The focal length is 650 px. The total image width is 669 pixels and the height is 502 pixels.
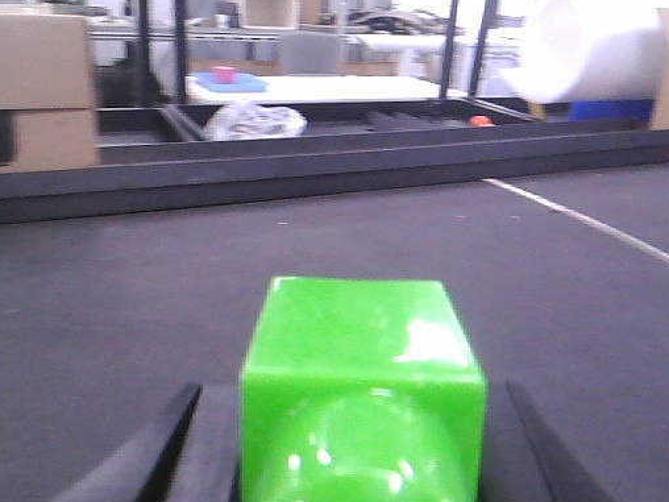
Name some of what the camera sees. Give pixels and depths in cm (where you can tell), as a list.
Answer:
- dark rail [331, 164]: 116.4 cm
- big white roll [588, 38]
- glossy green block [360, 348]: 10.4 cm
- belt [94, 295]: 77.6 cm

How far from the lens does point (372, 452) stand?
0.088 metres

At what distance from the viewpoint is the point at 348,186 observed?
1.210 m

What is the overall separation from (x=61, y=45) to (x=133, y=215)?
0.277 metres

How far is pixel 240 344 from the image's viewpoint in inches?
26.79

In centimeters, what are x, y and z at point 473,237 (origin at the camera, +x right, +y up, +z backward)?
(21.3, 2.0, -99.3)

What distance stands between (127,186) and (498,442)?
1.003 m

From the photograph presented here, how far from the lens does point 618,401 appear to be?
61.7cm

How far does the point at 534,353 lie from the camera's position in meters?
0.688

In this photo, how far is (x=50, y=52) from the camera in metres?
0.913

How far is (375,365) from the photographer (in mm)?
99

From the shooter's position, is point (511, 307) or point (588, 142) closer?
point (511, 307)

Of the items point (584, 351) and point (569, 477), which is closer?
point (569, 477)

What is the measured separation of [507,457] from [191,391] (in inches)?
2.30

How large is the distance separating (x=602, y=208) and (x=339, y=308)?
114.2cm

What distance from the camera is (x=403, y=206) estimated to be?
1.125 metres

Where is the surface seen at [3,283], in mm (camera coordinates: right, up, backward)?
(-407, -40, -808)
